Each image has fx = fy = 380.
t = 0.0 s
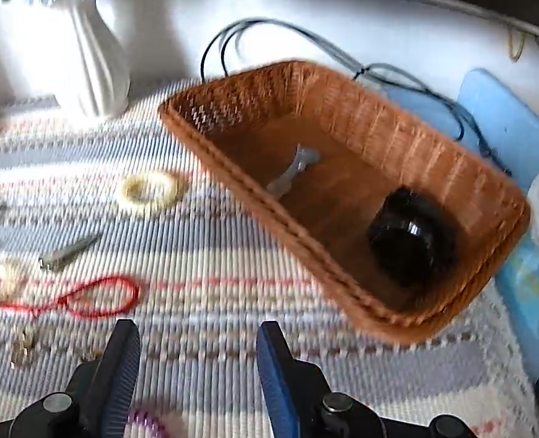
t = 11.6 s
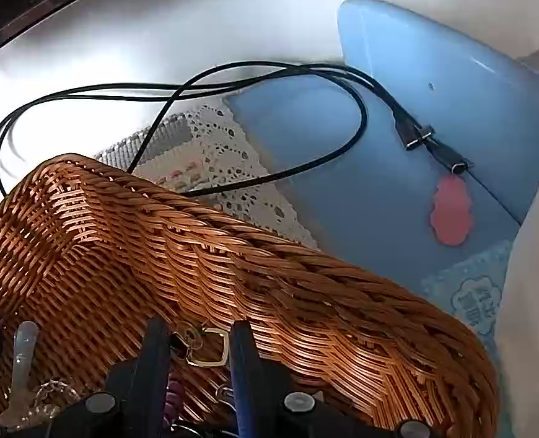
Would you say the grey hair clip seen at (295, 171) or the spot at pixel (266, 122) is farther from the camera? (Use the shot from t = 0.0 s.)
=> The spot at pixel (266, 122)
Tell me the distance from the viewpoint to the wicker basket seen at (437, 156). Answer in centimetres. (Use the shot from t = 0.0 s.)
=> Roughly 31.3 centimetres
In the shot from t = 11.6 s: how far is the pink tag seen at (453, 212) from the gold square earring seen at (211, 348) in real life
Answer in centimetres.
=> Roughly 15.4 centimetres
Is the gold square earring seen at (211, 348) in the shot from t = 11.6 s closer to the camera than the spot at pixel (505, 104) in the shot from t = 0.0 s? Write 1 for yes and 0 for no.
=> 1
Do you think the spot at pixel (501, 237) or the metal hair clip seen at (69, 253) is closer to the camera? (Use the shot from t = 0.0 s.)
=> The spot at pixel (501, 237)
